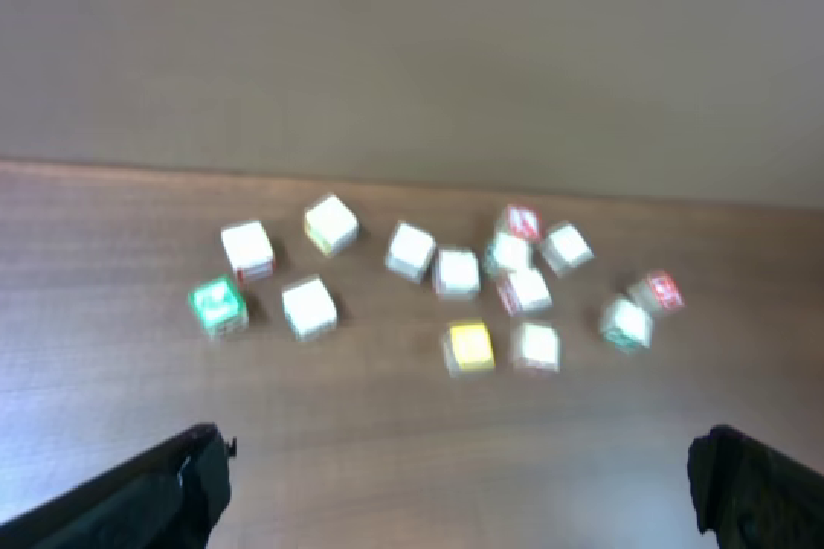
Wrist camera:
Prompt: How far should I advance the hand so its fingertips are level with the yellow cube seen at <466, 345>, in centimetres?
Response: 25.4cm

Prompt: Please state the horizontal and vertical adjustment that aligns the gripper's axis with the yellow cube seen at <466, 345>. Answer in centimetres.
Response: 0.2cm to the left, 14.8cm down

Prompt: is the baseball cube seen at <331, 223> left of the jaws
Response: yes

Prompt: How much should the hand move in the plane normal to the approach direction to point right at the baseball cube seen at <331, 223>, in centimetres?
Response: 10.9cm to the left, 6.4cm down

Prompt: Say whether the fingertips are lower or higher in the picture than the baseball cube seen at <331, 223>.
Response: lower

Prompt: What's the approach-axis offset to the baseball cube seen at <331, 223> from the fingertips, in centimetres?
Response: 30.1cm

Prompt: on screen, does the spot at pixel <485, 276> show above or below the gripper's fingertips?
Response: above

